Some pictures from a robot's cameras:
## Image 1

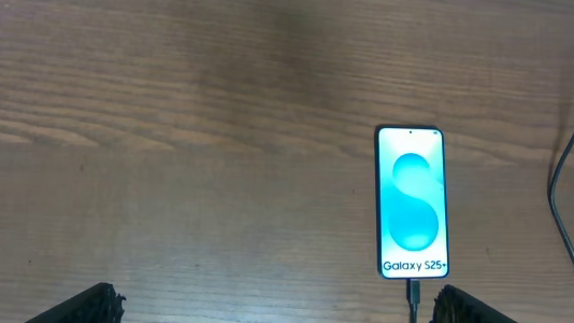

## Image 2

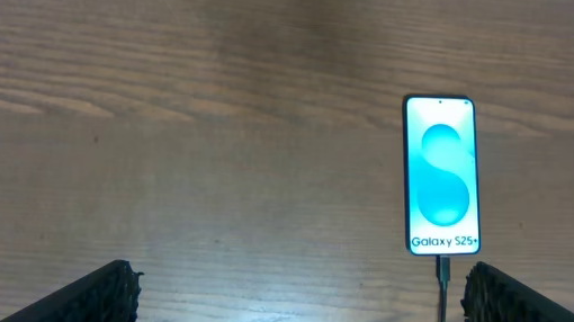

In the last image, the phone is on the right.
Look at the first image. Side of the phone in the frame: right.
